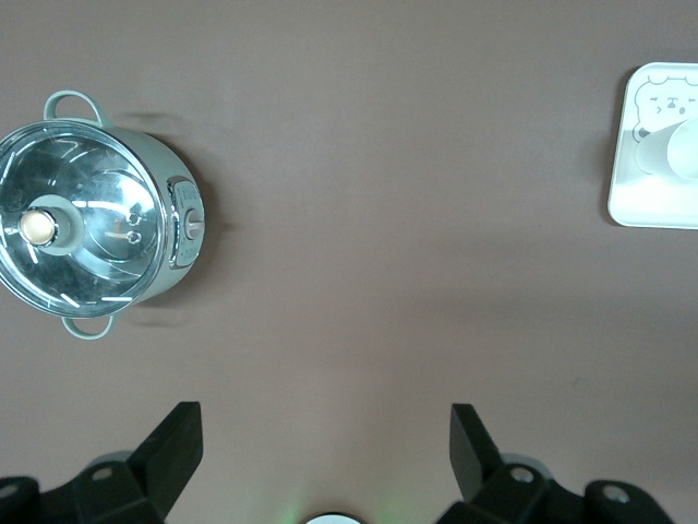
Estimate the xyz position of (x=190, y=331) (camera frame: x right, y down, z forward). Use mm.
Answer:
(-260, 104, 676)

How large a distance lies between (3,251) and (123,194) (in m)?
0.155

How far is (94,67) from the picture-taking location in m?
0.607

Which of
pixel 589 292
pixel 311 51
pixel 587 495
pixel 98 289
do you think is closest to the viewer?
pixel 587 495

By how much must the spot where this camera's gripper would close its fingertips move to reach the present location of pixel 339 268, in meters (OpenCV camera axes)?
(-0.009, -0.060, 0.483)

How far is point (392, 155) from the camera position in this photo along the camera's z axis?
0.613m

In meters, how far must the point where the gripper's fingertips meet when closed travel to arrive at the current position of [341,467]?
0.612

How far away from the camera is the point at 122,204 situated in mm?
589

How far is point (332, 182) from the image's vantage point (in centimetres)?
62.4

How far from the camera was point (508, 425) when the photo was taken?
683mm

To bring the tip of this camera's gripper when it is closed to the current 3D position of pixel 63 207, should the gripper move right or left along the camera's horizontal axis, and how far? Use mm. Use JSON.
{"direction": "left", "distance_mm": 320}

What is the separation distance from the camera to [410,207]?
24.63 inches

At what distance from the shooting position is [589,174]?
1.990ft

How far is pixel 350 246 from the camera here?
2.099ft

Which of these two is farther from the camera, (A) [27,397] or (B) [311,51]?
(A) [27,397]

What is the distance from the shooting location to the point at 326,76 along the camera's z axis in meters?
0.597

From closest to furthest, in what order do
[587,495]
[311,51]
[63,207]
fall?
[587,495]
[63,207]
[311,51]

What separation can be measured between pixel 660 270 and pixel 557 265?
15.3 cm

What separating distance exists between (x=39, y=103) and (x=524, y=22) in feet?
2.310

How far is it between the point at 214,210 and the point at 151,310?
195 mm

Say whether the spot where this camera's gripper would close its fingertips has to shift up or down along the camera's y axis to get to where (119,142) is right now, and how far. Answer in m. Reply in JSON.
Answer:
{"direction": "up", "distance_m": 0.209}

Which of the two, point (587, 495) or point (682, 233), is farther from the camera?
point (682, 233)

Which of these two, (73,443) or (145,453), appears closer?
(145,453)

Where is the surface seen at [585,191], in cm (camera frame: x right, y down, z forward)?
(33.9, -10.9, 61.1)

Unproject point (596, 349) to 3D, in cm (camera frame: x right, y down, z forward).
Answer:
(37.9, 13.0, 65.4)

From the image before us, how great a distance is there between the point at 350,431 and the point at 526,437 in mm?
287

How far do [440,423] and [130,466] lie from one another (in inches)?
25.20
